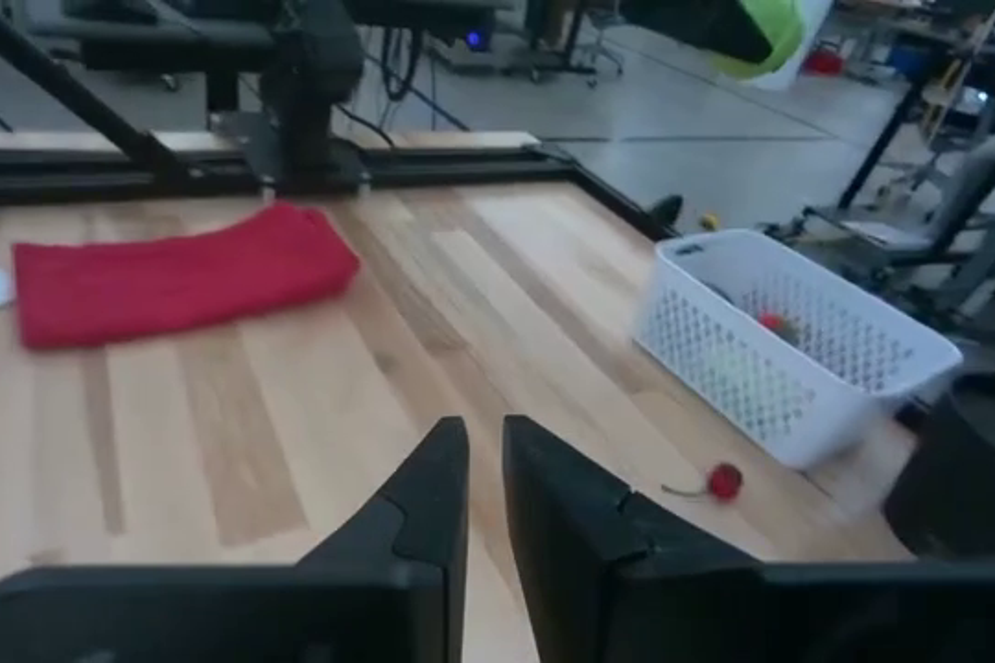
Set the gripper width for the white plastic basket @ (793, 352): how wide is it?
about 0.181 m
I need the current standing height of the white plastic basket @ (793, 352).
about 0.083 m
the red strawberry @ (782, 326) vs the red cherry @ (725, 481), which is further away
the red strawberry
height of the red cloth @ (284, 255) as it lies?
about 0.034 m
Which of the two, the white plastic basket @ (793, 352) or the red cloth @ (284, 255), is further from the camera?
the red cloth
